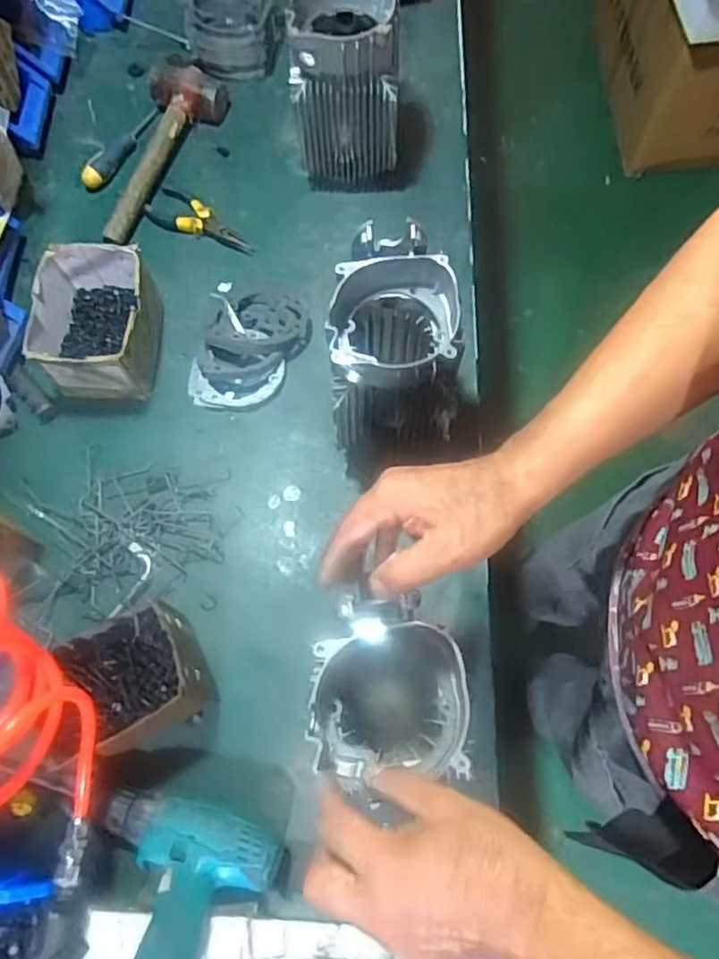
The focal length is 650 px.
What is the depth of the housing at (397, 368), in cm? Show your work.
Opposite edges: (368, 221), (389, 465)
Real span ≈ 24.8 cm
Apparent span = √((389 - 368)² + (465 - 221)²) = 245 px
Depth = focal length · real span / apparent span = 650 · 24.8 / 245 = 65.8 cm
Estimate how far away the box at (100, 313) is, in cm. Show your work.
Opposite edges: (92, 243), (92, 400)
Real span ≈ 17.9 cm
Apparent span = 400 - 243 = 157 px
Depth = focal length · real span / apparent span = 650 · 17.9 / 157 = 74.1 cm
